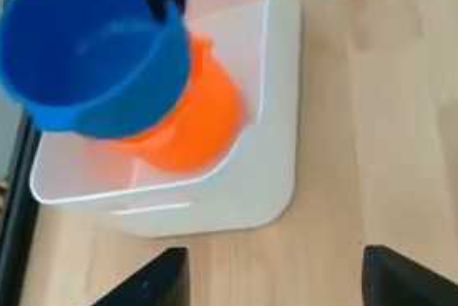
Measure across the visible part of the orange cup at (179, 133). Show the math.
Actual size ≈ 7.6 cm
Edges: (155, 169), (225, 68)
Size in the image = √((225 - 155)² + (169 - 68)²) = 123 px
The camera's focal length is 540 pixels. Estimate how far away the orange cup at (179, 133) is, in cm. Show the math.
Distance = focal length × actual size / size in the image = 540 × 7.6 / 123 = 33.4 cm
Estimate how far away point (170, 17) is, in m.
0.205
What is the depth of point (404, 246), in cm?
27.1
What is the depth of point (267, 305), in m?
0.293
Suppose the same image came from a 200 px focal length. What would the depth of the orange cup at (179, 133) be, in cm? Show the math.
Distance = focal length × actual size / size in the image = 200 × 7.6 / 123 = 12.4 cm
